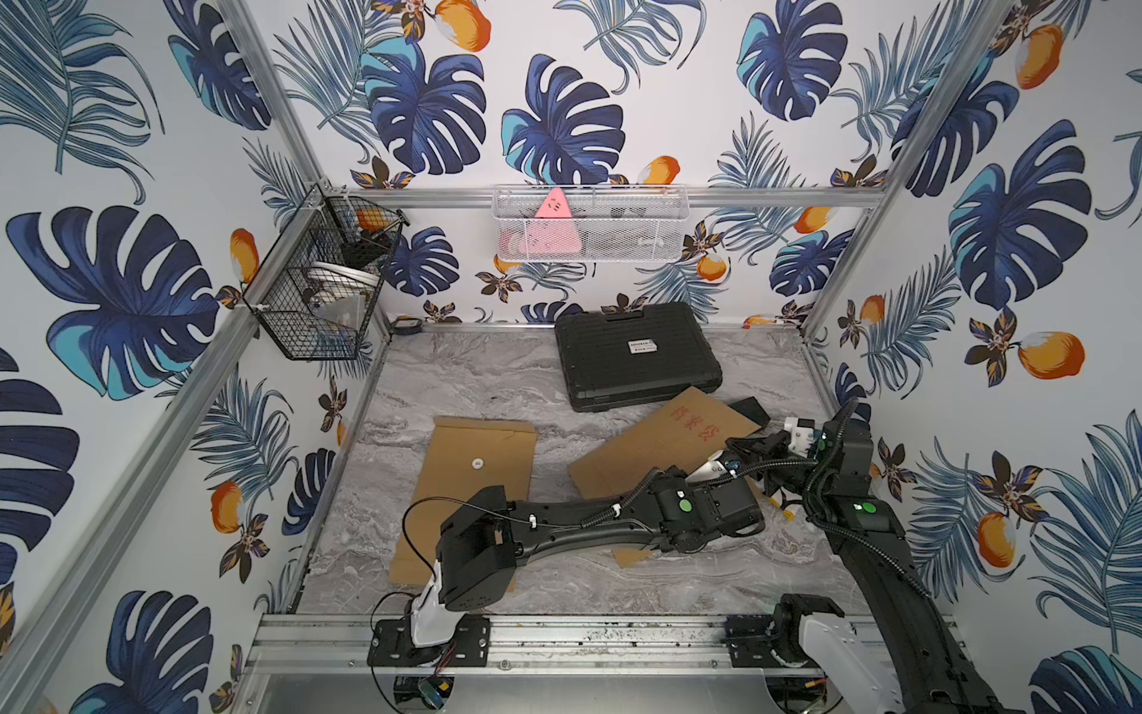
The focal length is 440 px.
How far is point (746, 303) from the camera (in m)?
1.234
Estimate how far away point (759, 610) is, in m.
0.798
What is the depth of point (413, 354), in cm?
118.6
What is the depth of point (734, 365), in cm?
116.2
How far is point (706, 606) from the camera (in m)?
0.802
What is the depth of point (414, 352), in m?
1.192
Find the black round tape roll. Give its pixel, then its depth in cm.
(403, 325), 123.8 cm
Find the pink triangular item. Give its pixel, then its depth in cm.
(554, 226), 93.8 cm
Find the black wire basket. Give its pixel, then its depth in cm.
(347, 246), 99.2 cm
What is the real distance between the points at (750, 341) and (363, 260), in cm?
98.4
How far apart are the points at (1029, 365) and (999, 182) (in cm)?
29.7
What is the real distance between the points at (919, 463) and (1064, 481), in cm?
27.0
